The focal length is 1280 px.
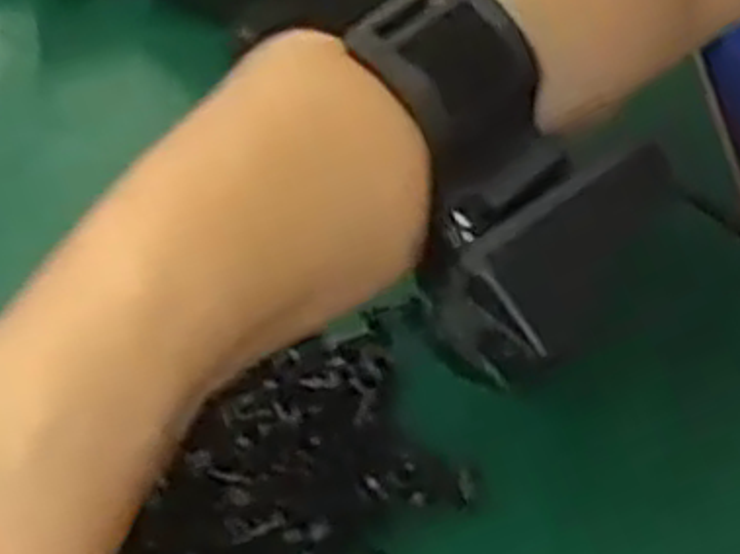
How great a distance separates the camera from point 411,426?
33.2 centimetres

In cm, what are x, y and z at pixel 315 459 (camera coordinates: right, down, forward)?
(-1.4, 4.6, 32.2)

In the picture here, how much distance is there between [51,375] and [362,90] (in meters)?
0.09

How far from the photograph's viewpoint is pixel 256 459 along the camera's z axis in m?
0.32

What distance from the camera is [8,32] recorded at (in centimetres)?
45.7

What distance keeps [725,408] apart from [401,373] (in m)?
0.09

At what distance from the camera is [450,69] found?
0.881ft

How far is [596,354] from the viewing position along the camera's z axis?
1.107 ft

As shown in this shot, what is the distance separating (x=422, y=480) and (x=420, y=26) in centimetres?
11.6

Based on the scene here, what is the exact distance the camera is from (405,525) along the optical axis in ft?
1.03

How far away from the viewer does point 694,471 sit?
1.075ft

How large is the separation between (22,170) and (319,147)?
0.796 feet

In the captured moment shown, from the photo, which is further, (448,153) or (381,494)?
(381,494)

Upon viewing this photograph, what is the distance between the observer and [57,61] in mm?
461

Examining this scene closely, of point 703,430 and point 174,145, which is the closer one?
point 174,145

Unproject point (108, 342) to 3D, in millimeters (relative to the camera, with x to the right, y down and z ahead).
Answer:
(-45, 11, 222)

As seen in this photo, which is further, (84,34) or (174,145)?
(84,34)

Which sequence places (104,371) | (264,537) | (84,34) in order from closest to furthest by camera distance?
(104,371) → (264,537) → (84,34)

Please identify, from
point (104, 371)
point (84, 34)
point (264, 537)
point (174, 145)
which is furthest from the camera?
point (84, 34)

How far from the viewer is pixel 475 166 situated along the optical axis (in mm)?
280

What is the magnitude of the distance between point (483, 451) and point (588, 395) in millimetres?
33

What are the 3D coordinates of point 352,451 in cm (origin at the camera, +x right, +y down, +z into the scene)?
(-0.4, 4.4, 32.4)
